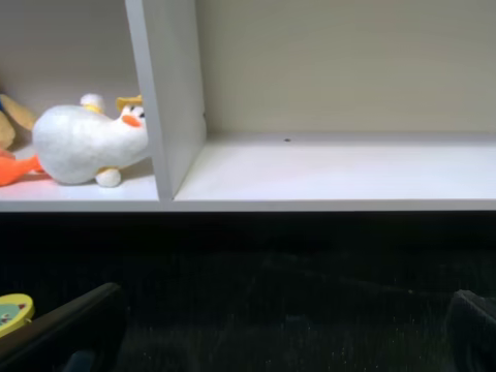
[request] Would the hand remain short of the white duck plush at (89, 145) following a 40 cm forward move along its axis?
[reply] no
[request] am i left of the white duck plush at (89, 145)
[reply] no
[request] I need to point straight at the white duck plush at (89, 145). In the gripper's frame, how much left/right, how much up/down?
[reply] 18.8 cm left, then 3.9 cm down
